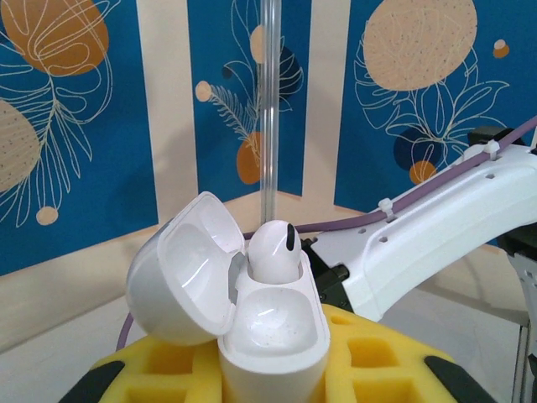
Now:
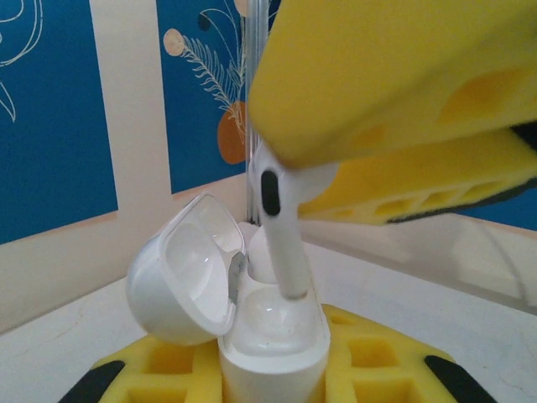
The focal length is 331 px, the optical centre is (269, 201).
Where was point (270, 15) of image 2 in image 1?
[283, 60]
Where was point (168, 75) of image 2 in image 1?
[198, 116]
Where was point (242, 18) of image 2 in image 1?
[258, 64]
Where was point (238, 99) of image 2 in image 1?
[254, 130]
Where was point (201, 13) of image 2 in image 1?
[225, 65]
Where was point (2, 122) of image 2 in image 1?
[82, 162]
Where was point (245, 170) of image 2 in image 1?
[259, 188]
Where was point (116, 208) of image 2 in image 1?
[156, 222]
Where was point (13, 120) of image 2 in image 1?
[90, 160]
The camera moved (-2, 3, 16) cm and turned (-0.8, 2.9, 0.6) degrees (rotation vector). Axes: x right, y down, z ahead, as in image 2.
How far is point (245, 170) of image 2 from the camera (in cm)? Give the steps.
In image 1: (259, 188)
Lens distortion: small
With the camera's turn undone = (259, 188) rotated by (0.8, -2.9, -0.6) degrees = (242, 184)
Disparity in y = 184 - 170 = 14 px
Pixels from centre = 184 - 201 = -17 px
Depth = (focal length × move down - pixels from centre × move ahead) / disparity = (331 × 3 - (-17) × 16) / 14 = (993 - (-272)) / 14 = 1265 / 14 = 90.4 cm
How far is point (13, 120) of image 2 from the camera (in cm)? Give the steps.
In image 1: (90, 160)
Lens distortion: small
With the camera's turn undone = (90, 160) rotated by (0.8, -2.9, -0.6) degrees = (67, 156)
Disparity in x = 67 - 13 = 54 px
Pixels from centre = 67 - 269 = -202 px
Depth = (focal length × move right - pixels from centre × move ahead) / disparity = (331 × (-2) - (-202) × 16) / 54 = (-662 - (-3232)) / 54 = 2570 / 54 = 47.6 cm
